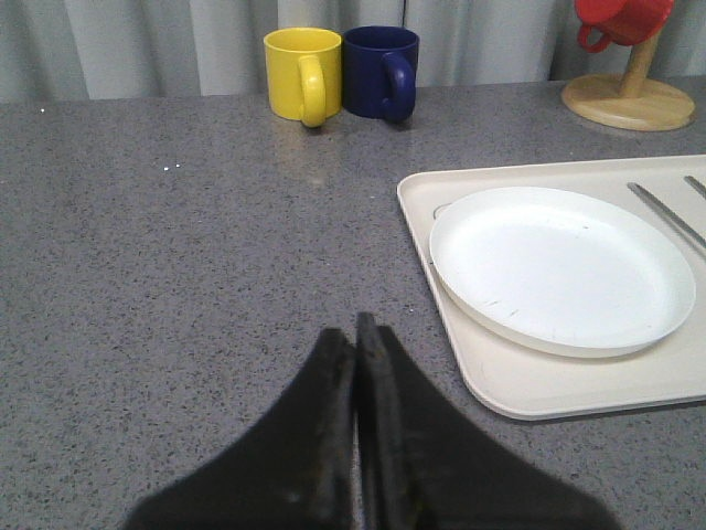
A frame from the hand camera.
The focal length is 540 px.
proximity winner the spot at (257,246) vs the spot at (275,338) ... the spot at (275,338)
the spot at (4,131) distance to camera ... 59.5 centimeters
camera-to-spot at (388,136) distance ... 59.6 centimeters
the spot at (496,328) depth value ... 35.6 centimeters
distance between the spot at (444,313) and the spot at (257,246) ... 16.2 centimeters
